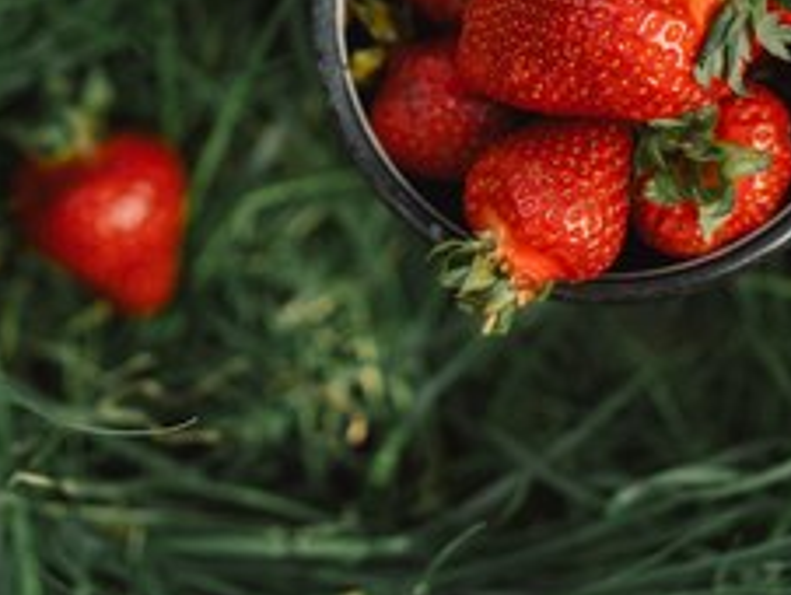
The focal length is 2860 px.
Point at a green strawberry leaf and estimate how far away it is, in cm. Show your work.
Position in the image: (694, 166)
Opposite edges: (635, 145), (761, 173)
Size in the image = √((761 - 635)² + (173 - 145)²) = 129 px
Physical size ≈ 2.0 cm
Distance = focal length × physical size / size in the image = 2860 × 2.0 / 129 = 44.3 cm
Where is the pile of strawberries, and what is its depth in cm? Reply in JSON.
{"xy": [607, 8], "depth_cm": 42.1}
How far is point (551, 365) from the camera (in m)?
0.556
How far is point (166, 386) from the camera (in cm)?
55.8
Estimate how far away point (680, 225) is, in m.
0.443
